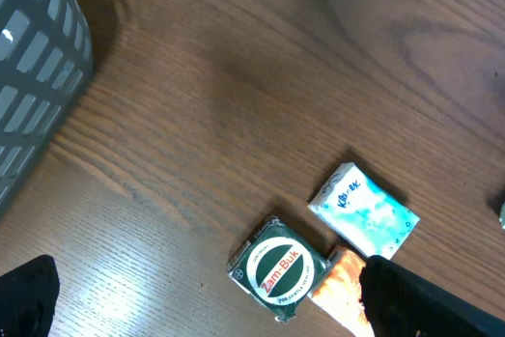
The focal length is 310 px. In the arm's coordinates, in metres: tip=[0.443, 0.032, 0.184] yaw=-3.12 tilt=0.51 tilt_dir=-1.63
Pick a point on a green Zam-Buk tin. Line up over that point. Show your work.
Green Zam-Buk tin: at (279, 269)
Going straight down, the gripper lands at: (196, 211)
Gap right in the picture ≈ 0.069 m
Gap up in the picture ≈ -0.046 m
Picture right, in the arm's axes = (cos(yaw), sin(yaw)) = (cos(-3.12), sin(-3.12)) = (-1.000, -0.022)
Picture up, in the arm's axes = (-sin(yaw), cos(yaw)) = (0.022, -1.000)
Move = gap right × picture right + gap up × picture up = 0.069 × (-1.000, -0.022) + (-0.046) × (0.022, -1.000) = (-0.070, 0.044) m
Goal = tip + move = (0.443, 0.032) + (-0.070, 0.044) = (0.373, 0.076) m
Distance to move = √((-0.070)² + 0.044²) = 0.083 m
Lined up to begin with (within 0.02 m)? 0.083 ≥ 0.02, so no
